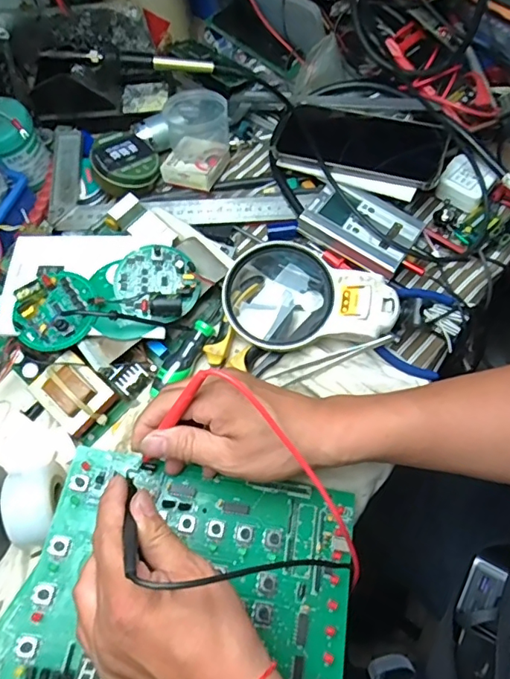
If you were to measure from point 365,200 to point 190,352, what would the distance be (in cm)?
22.1

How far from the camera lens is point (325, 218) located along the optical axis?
476 mm

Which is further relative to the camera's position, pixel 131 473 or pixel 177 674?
pixel 131 473

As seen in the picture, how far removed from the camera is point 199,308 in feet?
1.58

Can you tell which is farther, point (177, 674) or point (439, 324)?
point (439, 324)

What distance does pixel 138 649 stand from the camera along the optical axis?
28.8 cm

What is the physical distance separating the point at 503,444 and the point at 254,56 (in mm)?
480

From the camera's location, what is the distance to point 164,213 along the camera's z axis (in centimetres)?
50.1

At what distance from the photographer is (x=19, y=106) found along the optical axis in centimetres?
50.5

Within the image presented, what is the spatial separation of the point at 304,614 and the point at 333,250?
30.7 cm

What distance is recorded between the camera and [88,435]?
45.2 centimetres

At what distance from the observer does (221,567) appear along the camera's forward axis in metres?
0.37

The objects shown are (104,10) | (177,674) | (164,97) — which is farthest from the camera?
(164,97)

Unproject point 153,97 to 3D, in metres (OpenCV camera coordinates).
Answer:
(-0.117, -0.280, 0.594)

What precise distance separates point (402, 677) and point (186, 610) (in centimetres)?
22.1

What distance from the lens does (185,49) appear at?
0.59 meters

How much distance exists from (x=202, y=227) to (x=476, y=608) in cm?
41.2

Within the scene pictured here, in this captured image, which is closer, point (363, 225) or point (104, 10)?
point (363, 225)

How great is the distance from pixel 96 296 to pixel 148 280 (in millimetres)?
45

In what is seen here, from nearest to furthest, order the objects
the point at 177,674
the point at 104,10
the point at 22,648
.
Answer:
the point at 177,674, the point at 22,648, the point at 104,10

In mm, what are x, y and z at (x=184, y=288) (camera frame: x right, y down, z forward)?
(-60, -44, 443)

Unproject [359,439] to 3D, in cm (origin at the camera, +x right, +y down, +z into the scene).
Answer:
(7.2, 6.8, 34.8)

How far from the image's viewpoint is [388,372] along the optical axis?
44.6cm
